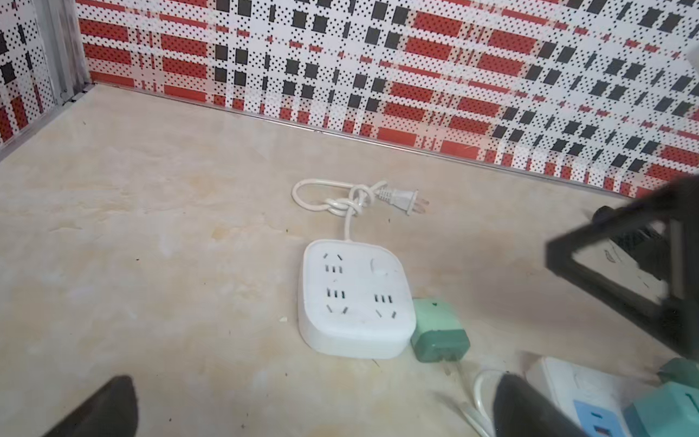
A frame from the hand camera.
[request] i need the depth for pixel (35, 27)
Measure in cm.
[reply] 44.3 cm or so.
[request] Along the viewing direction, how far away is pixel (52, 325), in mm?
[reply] Pixel (52, 325) sits about 261 mm away.
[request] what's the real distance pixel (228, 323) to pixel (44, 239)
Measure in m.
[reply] I'd say 0.186 m.
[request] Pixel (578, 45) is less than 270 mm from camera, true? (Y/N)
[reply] N
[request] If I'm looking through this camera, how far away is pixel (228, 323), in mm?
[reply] Maybe 303 mm.
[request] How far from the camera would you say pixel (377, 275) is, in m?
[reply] 0.343 m, roughly.
